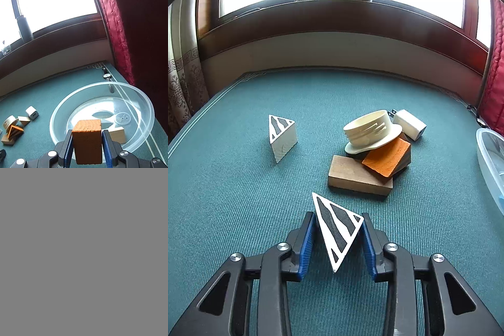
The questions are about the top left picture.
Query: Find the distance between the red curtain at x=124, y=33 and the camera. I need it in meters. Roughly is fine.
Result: 0.29 m
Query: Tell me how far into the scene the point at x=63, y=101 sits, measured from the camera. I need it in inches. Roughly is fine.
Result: 11 in
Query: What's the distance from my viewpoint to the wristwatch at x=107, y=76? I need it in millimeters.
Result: 401 mm
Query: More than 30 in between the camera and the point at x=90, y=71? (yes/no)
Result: No
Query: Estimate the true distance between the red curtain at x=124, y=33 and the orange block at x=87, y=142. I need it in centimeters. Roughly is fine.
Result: 32 cm
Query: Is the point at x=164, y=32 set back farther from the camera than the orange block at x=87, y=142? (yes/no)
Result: Yes
